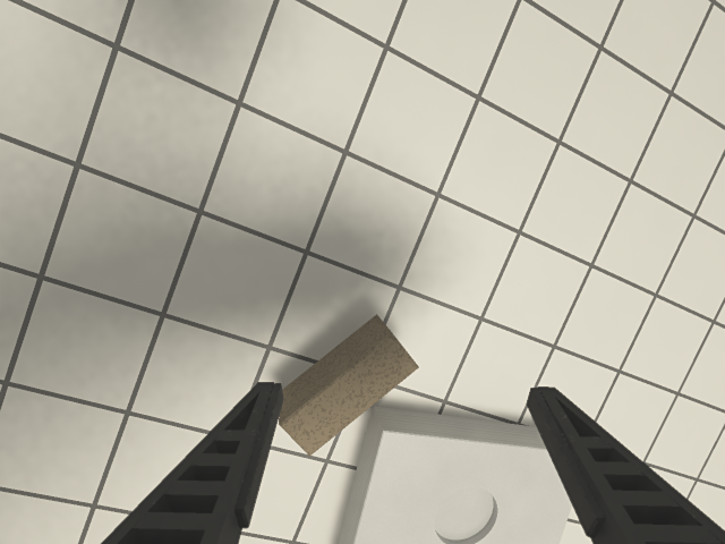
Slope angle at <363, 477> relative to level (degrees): 90
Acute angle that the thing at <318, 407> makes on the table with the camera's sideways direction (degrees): 37
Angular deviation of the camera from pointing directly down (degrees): 15
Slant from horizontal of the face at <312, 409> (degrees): 1
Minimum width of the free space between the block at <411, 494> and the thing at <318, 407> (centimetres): 1.8
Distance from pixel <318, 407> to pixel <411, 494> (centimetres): 7.1
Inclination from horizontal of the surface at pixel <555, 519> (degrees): 0
